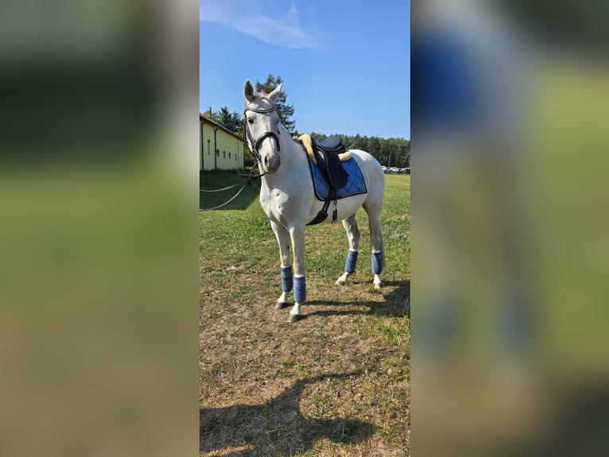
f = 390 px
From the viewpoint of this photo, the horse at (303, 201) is 3.58 m away.
